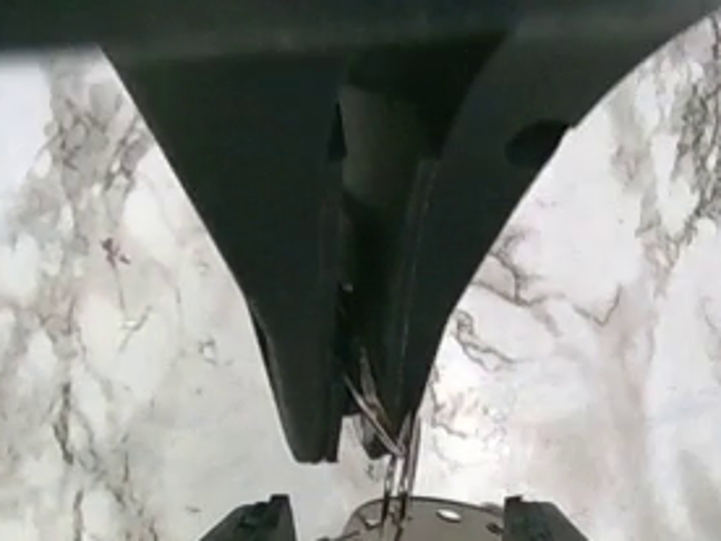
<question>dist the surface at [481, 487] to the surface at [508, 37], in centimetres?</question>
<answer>Around 24.2 centimetres, point to point.</answer>
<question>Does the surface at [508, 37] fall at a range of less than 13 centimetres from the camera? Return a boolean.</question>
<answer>true</answer>
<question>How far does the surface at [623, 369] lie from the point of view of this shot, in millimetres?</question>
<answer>I'd say 340 millimetres.</answer>
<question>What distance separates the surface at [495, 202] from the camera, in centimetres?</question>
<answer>Close to 12.7 centimetres.</answer>
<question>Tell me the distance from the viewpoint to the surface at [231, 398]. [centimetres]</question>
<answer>Maybe 34.5 centimetres.</answer>
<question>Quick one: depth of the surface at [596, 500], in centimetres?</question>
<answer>It's about 31.4 centimetres away.</answer>
